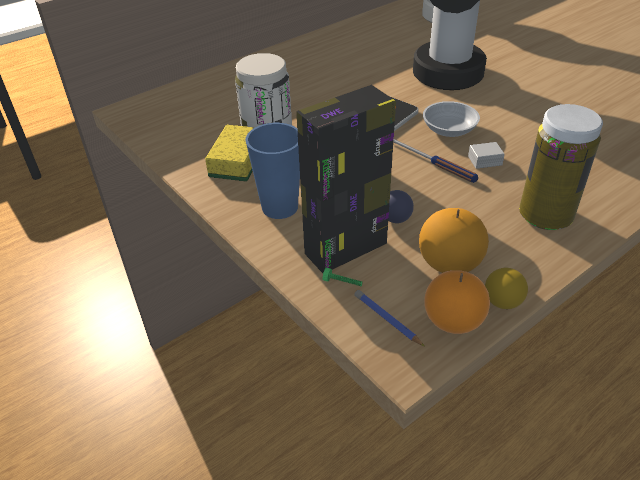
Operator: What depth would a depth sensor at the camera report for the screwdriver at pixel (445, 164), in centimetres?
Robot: Approximately 82.1 cm
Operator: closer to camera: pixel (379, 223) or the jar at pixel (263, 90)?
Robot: Pixel (379, 223)
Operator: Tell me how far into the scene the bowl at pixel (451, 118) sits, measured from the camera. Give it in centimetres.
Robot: Approximately 91.5 cm
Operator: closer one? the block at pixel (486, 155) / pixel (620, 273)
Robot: The block at pixel (486, 155)
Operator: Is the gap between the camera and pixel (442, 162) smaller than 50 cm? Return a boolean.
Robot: False
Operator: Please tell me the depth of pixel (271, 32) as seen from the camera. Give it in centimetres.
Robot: Approximately 118.1 cm
